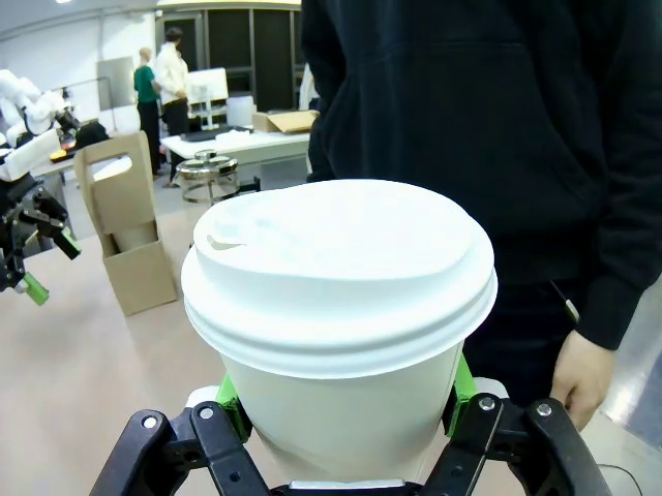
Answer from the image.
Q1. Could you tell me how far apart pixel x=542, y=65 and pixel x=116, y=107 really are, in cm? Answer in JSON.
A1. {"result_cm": 647.2}

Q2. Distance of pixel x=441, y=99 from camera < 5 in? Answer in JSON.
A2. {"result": false}

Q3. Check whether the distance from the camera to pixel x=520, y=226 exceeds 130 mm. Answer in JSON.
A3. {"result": true}

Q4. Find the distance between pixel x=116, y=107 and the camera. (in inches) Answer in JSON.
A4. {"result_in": 201.1}

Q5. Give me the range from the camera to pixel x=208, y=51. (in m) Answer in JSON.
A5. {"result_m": 5.603}

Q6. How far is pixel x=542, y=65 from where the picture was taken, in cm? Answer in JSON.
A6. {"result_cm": 24.3}

